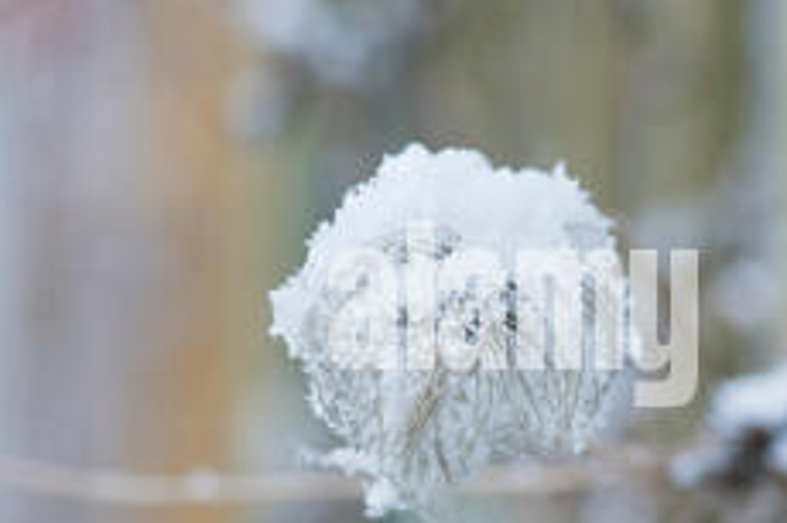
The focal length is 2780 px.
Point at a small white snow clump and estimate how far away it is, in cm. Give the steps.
Location: (456, 323)
Edge pixels: (333, 459), (579, 189)
Apparent size = √((579 − 333)² + (459 − 189)²) = 365 px
Real size ≈ 5.2 cm
Distance = focal length × real size ÷ apparent size = 2780 × 5.2 ÷ 365 = 39.6 cm
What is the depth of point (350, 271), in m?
0.393
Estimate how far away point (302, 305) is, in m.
0.398
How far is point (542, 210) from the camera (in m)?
0.399
